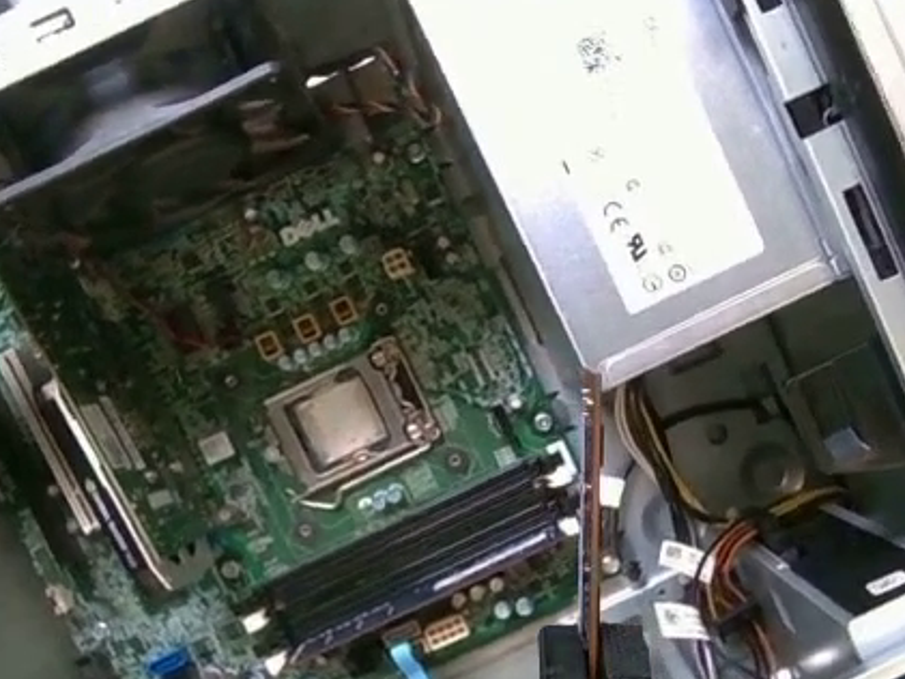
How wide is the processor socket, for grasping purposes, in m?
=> 0.067
